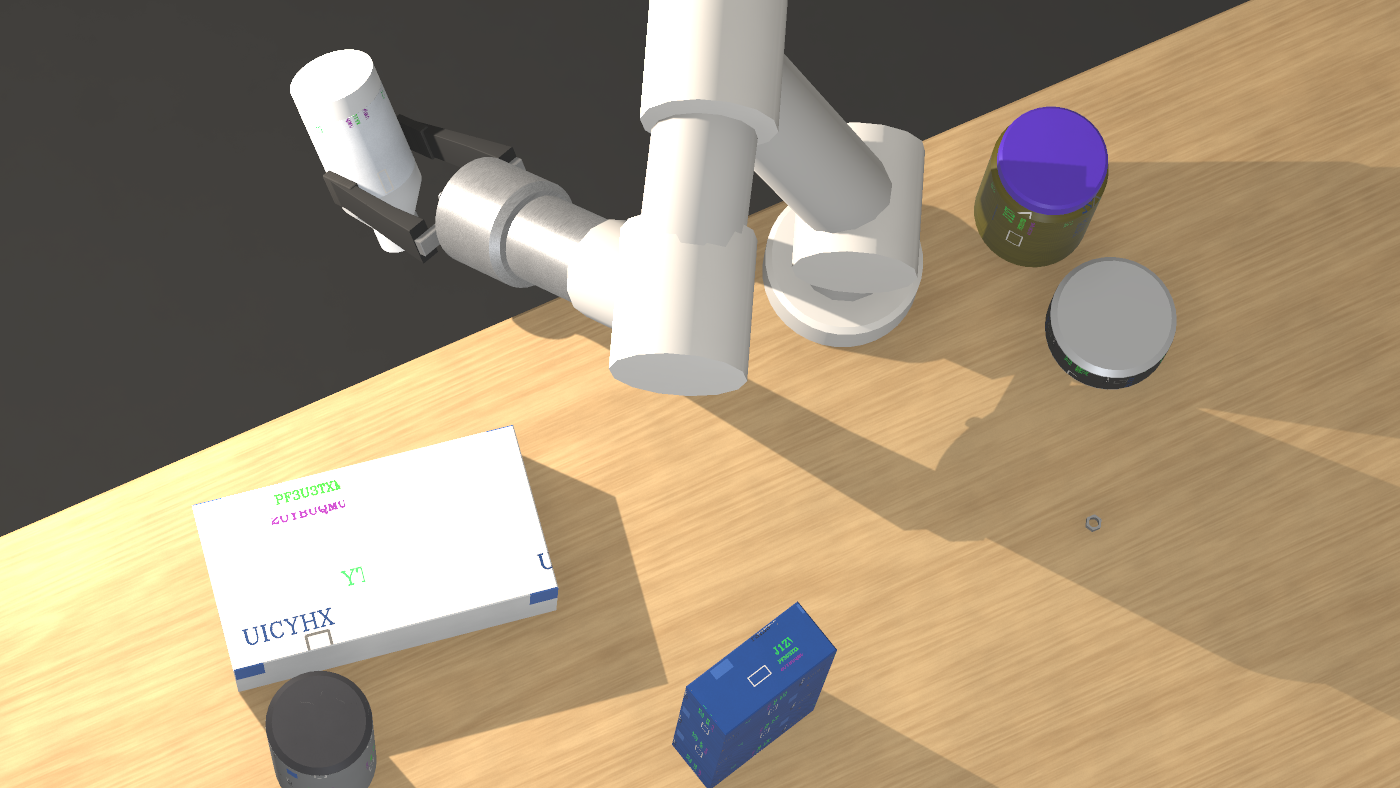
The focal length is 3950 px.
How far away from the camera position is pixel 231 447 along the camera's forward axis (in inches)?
102.66

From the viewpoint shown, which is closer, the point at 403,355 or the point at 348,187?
the point at 348,187

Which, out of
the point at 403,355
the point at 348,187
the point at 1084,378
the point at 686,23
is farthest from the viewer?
the point at 403,355

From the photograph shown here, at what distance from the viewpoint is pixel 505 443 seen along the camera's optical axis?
8.386ft

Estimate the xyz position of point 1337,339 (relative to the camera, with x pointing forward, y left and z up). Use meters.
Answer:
(2.675, -0.432, 0.037)

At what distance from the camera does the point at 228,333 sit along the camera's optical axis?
3.273 m

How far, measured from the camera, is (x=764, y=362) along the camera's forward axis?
8.682 feet

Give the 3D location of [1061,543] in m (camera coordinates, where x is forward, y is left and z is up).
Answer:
(2.621, -0.240, -0.099)

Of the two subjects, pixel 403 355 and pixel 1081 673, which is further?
pixel 403 355

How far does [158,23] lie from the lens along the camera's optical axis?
3.350 metres

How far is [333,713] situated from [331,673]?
2.6cm

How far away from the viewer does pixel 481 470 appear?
8.365ft

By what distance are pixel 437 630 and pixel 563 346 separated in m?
0.221

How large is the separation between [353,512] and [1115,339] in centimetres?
52.0

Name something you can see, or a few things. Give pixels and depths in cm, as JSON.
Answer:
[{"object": "box", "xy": [753, 695], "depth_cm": 240.3}, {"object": "can", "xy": [1110, 323], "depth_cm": 263.2}]

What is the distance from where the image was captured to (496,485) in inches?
100.29

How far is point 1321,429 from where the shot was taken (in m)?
2.655

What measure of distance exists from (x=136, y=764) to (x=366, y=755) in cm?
17.9
